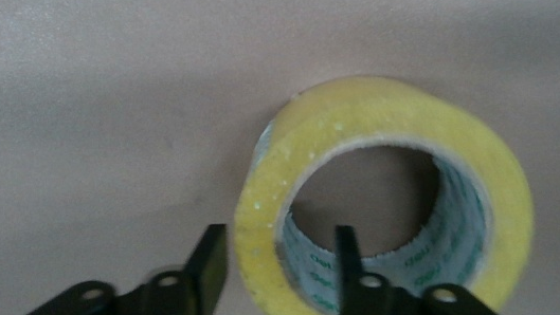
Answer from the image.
The tape, left or right of the fingertips, and how much? Round it. Answer: 8 cm right
Depth estimate for the tape, please. Round it. Answer: ~16 cm
In the wrist cam, what up/down offset separates the end effector's pointing axis from the tape? Round it. Answer: 1 cm up
